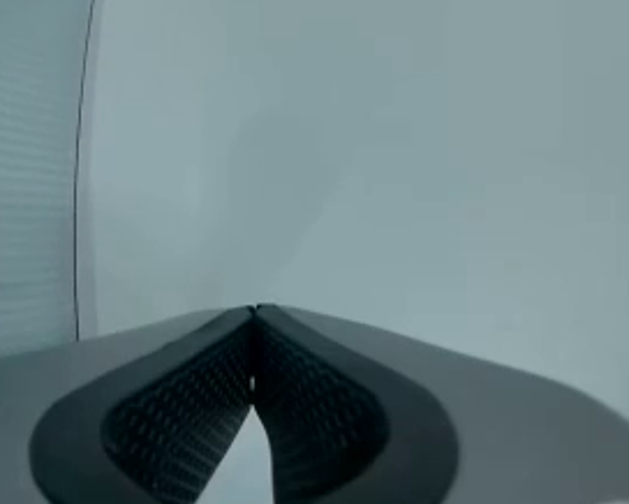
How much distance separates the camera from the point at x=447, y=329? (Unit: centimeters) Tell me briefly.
The distance between the lens and the point at x=447, y=329 is 62.2cm.
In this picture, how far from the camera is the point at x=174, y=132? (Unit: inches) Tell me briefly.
The camera sees the point at x=174, y=132 at a depth of 31.1in.
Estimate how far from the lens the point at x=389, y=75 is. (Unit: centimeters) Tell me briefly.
The distance from the camera to the point at x=389, y=75 is 59.7cm.
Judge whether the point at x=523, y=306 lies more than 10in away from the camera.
yes
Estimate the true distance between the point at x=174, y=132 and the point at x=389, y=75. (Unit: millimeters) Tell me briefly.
The direct distance between the point at x=174, y=132 and the point at x=389, y=75 works out to 538mm.
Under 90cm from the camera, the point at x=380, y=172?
yes
